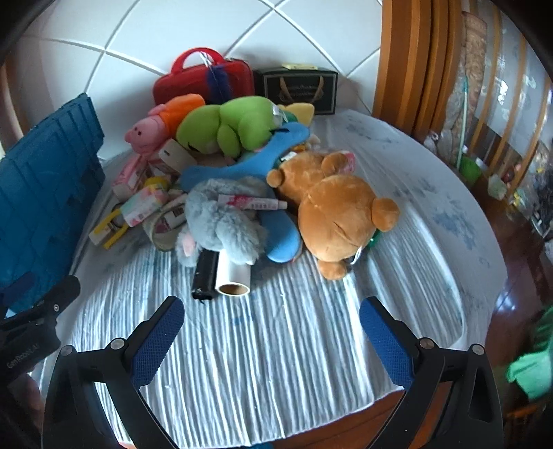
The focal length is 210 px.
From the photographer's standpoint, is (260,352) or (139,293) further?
(139,293)

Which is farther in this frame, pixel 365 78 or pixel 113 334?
pixel 365 78

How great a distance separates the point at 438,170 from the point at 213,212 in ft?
2.100

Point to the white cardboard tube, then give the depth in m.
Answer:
(233, 272), 0.277 m

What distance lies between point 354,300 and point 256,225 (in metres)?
0.175

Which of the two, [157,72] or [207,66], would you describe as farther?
[157,72]

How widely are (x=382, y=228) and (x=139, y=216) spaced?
14.78 inches

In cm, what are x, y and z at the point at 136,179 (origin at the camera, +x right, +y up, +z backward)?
(-30.3, 12.6, -39.2)

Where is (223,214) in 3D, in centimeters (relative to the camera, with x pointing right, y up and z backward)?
(-6.7, 2.9, -28.3)

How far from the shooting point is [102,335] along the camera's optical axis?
9.69 inches

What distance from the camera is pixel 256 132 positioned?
13.63 inches

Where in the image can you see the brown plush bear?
[331,207]

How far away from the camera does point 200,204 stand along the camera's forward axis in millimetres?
288

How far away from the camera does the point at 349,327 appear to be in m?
0.256

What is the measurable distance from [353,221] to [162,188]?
360mm

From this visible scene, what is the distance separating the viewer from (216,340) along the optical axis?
25.5 cm

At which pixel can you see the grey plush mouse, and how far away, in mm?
(221, 221), 278 mm

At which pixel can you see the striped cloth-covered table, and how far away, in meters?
[276, 362], 0.235 meters

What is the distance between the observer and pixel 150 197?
1.035 ft

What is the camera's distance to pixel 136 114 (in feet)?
1.915

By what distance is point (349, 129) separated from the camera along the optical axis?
0.619 m
